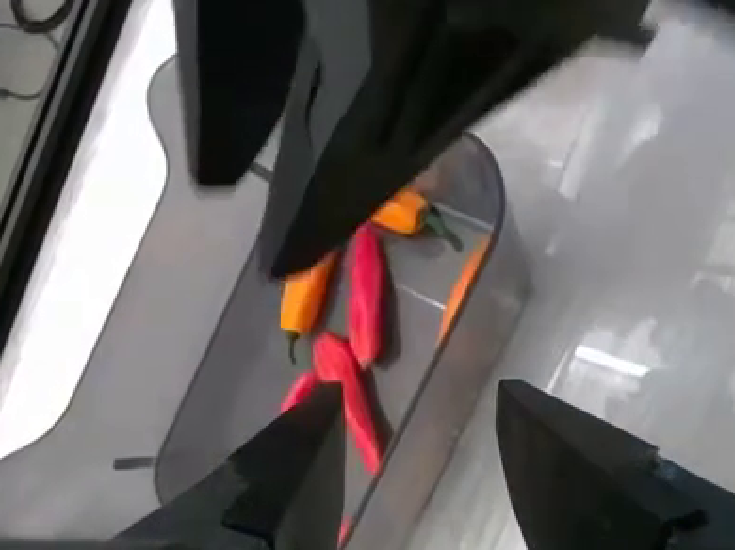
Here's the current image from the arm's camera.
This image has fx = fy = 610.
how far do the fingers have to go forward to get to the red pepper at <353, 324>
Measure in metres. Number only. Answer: 0.131
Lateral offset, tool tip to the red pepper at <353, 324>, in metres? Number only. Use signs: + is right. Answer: -0.014
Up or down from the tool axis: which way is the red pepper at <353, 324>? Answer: down
